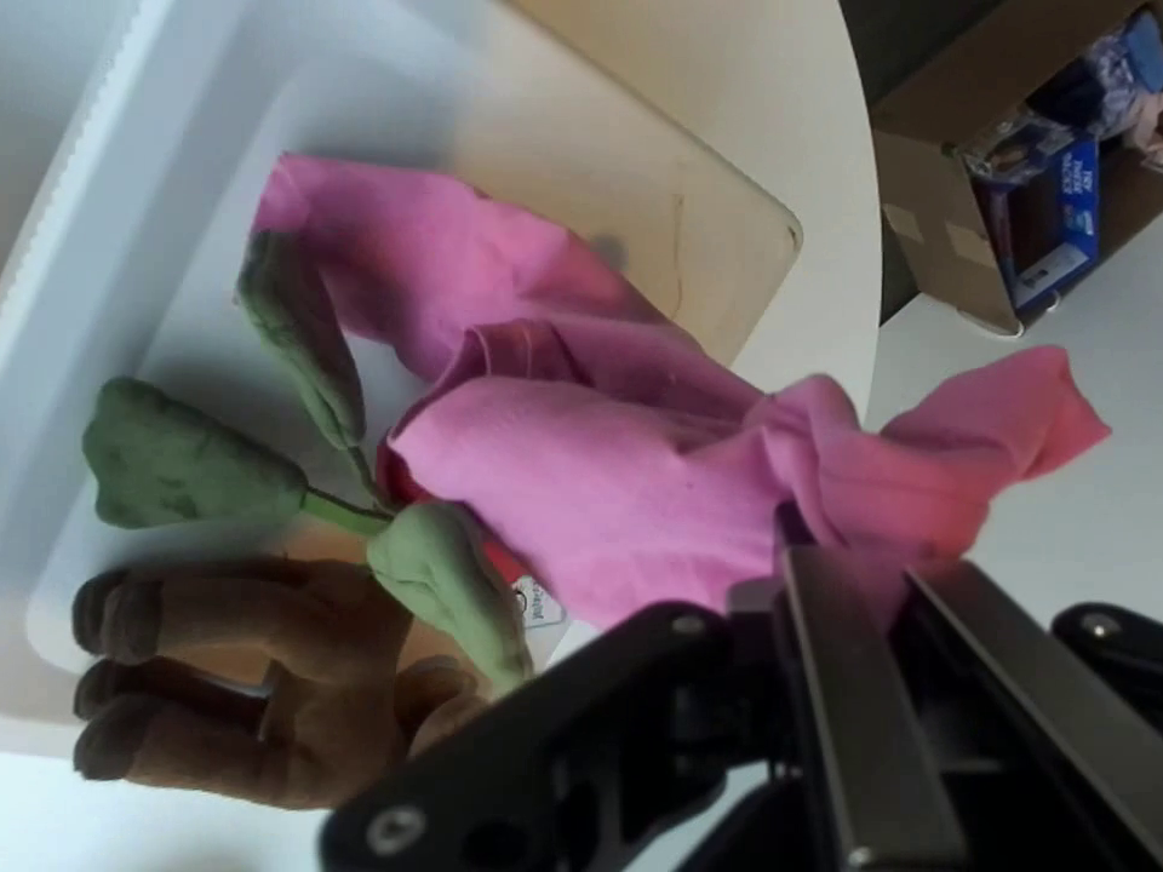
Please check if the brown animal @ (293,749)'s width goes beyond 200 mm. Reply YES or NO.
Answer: NO
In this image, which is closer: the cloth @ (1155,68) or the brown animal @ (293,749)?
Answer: the brown animal
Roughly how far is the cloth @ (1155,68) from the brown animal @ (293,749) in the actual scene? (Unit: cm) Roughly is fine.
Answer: 151 cm
